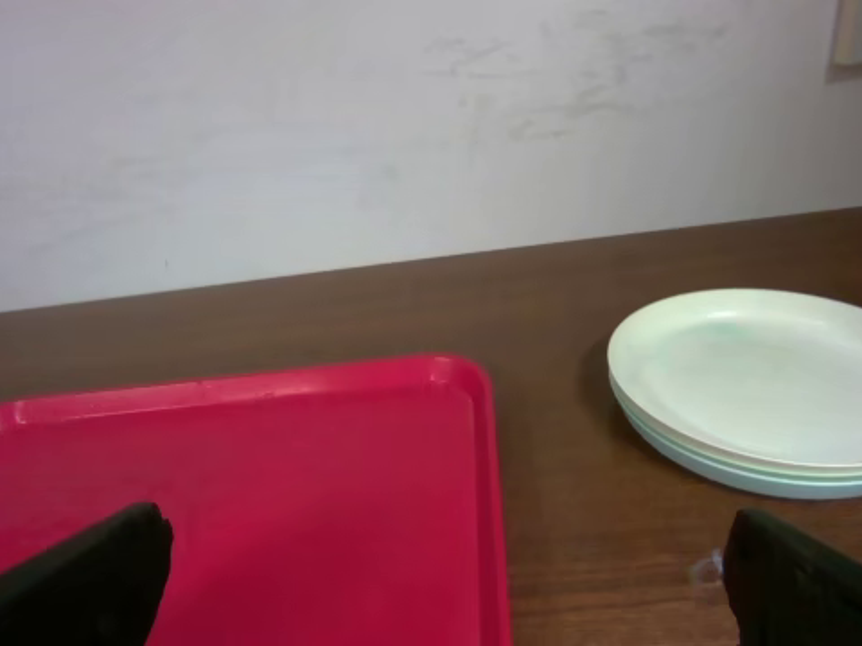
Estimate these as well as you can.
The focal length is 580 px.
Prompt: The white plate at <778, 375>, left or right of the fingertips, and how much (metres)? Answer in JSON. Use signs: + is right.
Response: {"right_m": 0.210}

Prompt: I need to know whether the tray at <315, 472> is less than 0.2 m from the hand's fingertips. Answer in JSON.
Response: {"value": false}

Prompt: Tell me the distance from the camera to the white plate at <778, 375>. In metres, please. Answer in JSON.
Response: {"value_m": 0.365}

